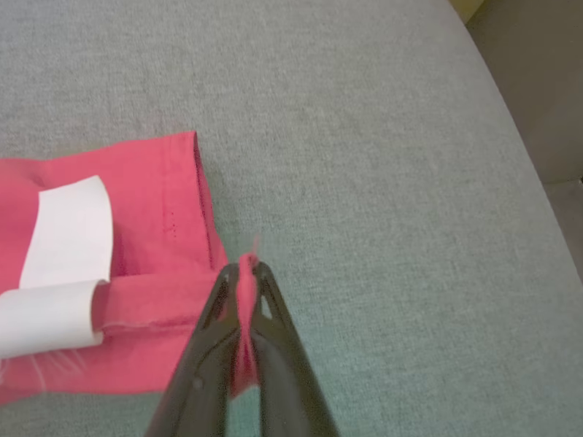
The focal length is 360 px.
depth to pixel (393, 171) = 21.0 cm
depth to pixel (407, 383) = 16.9 cm
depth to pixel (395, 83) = 24.0 cm
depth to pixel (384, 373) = 16.7 cm
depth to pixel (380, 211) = 19.8 cm
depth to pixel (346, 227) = 18.9 cm
